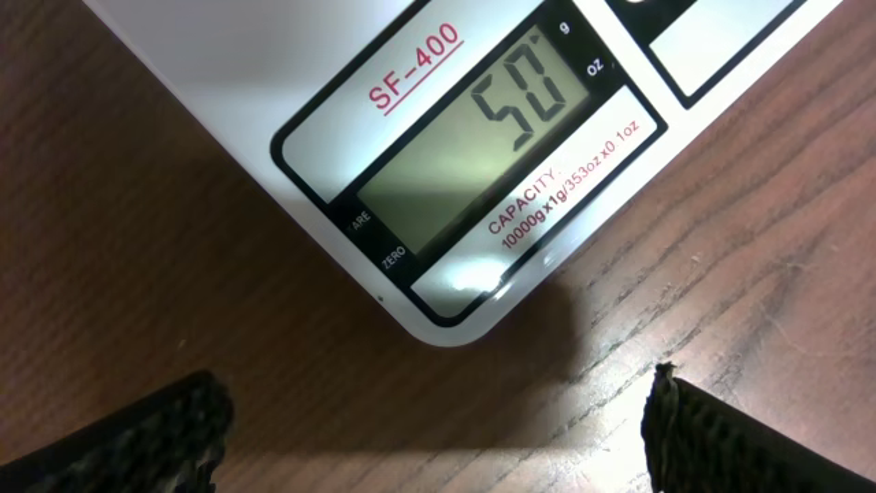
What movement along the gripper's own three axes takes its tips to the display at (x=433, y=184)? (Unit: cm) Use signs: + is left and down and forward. +0.1, -4.2, +2.1
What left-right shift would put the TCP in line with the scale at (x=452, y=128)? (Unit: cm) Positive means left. -0.3
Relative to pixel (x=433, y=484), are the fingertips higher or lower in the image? higher
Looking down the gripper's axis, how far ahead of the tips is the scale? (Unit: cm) 2.5
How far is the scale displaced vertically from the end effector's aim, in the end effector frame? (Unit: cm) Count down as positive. -5.3
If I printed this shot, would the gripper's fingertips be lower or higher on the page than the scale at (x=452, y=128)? lower
